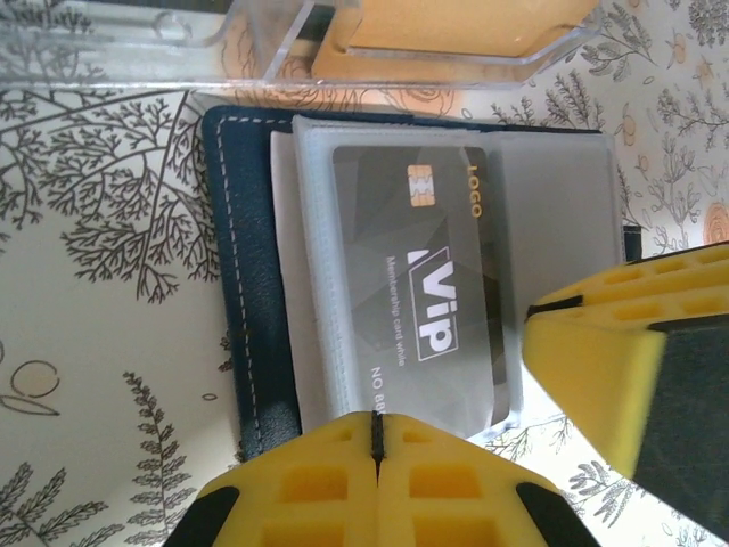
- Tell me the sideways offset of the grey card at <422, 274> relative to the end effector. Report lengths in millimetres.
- Right by 13 mm.
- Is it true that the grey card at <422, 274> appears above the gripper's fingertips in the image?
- Yes.
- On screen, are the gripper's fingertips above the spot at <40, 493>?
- Yes.
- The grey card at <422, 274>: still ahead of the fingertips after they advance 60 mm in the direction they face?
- No.
